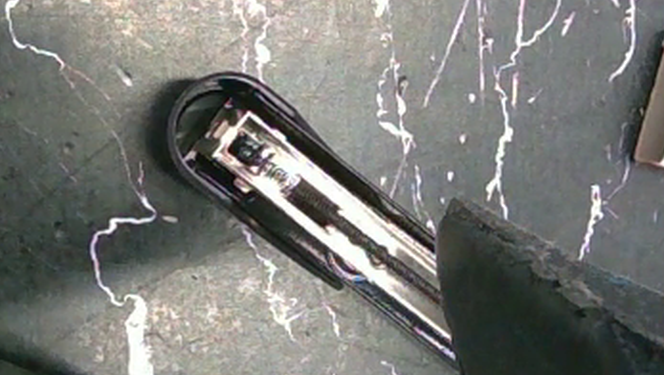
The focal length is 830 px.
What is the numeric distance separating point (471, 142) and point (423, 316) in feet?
0.168

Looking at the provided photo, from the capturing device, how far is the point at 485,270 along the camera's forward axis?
12.9 centimetres

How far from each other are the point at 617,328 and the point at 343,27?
0.447 ft

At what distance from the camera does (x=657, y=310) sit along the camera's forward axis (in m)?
0.101

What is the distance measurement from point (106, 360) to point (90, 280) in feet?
0.069

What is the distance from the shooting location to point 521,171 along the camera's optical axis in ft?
0.787

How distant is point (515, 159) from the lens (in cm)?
23.9

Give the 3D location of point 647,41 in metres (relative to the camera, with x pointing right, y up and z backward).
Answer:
(0.089, 0.042, -0.248)

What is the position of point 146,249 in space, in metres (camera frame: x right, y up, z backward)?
(-0.047, -0.015, -0.205)

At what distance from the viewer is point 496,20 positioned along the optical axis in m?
0.230

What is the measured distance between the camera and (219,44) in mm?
203

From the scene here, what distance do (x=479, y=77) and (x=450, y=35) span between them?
0.014m

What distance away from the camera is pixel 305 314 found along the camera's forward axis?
0.223 m

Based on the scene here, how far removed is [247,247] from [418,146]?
0.175 feet

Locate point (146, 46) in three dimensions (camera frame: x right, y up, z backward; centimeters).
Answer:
(-4.5, 3.4, -19.7)

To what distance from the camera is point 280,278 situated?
21.9 cm

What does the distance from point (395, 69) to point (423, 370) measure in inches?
3.26

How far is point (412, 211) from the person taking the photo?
229 millimetres

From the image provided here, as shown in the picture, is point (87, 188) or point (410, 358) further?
point (410, 358)
